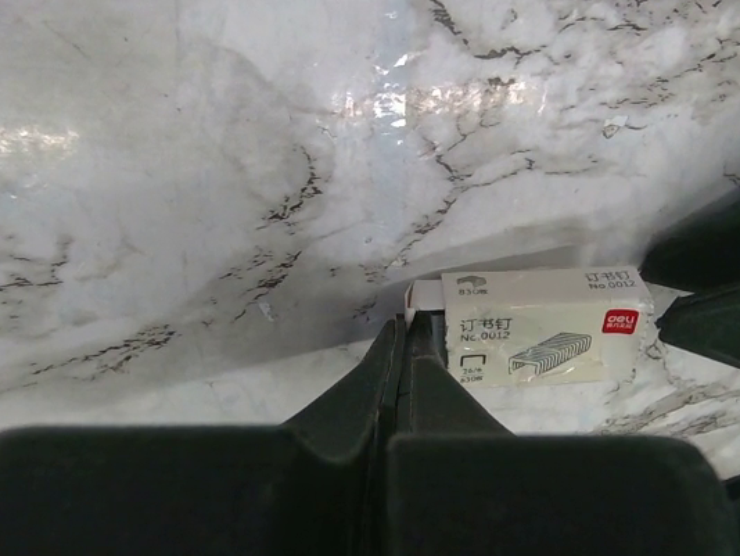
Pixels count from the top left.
How much does the small white box measure along its longest side?
a: 0.05 metres b: 0.11 metres
Answer: a
Teleop here, how wide is the small white box so I can set the jaws?
a: 0.03 metres b: 0.02 metres
Answer: a
Please tell me the depth of the small white box as seen from the camera.
a: 0.28 metres b: 0.14 metres
Answer: b
